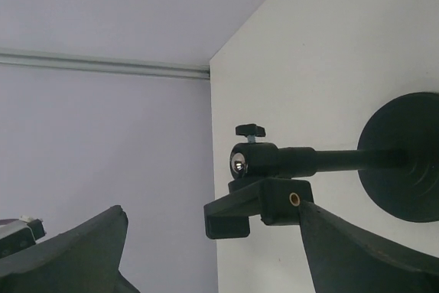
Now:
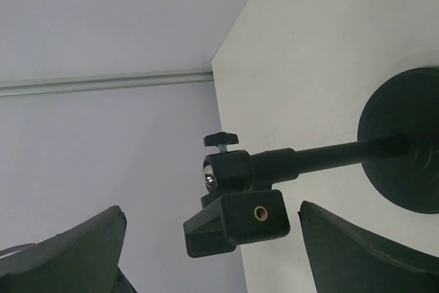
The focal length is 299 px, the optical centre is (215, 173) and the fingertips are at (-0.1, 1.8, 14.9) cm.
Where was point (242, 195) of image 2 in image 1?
[279, 181]
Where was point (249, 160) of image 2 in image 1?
[277, 152]
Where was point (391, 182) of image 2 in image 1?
[385, 191]
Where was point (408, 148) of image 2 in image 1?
[406, 161]
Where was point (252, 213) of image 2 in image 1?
[287, 198]
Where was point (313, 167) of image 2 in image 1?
[326, 167]
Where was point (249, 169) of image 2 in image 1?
[277, 161]
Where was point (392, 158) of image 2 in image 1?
[389, 169]
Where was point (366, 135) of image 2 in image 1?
[367, 146]
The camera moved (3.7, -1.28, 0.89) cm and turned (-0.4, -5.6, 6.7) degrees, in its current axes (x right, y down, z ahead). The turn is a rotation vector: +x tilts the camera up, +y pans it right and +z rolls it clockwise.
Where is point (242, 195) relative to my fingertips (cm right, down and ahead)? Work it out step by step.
In image 1: (279, 181)
Lens distortion: small
Without the rotation = (279, 181) rotated by (0.4, 5.6, -6.7) degrees = (311, 170)
Parallax in x = 311 - 242 = 69 px
Pixels from centre = 311 - 215 = 96 px
Depth = (focal length × move right - pixels from centre × move ahead) / parallax = (299 × 3.7 - 96 × 0.89) / 69 = (1106.3 - 85.44) / 69 = 1020.86 / 69 = 14.8 cm
Right of the camera = (x - centre x) × depth / focal length = (242 - 215) × 14.8 / 299 = 1.3 cm
Down from the camera = (y - centre y) × depth / focal length = (195 - 173) × 14.8 / 299 = 1.1 cm
Offset = (right, down, depth) - fingertips = (1.3, 1.1, 14.8) - (-0.1, 1.8, 14.9) = (1.4, -0.7, -0.1) cm
Would closing now pinch that exact spot? yes
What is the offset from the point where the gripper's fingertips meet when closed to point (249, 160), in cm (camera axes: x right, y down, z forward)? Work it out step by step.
In image 1: (277, 152)
Lens distortion: small
Without the rotation = (277, 152) rotated by (0.4, 5.6, -6.7) degrees = (305, 140)
Parallax in x = 305 - 249 = 56 px
Pixels from centre = 305 - 215 = 90 px
Depth = (focal length × move right - pixels from centre × move ahead) / parallax = (299 × 3.7 - 90 × 0.89) / 56 = (1106.3 - 80.1) / 56 = 1026.2 / 56 = 18.3 cm
Right of the camera = (x - centre x) × depth / focal length = (249 - 215) × 18.3 / 299 = 2.1 cm
Down from the camera = (y - centre y) × depth / focal length = (160 - 173) × 18.3 / 299 = -0.8 cm
Offset = (right, down, depth) - fingertips = (2.1, -0.8, 18.3) - (-0.1, 1.8, 14.9) = (2.2, -2.6, 3.4) cm
Would closing now pinch that exact spot? no
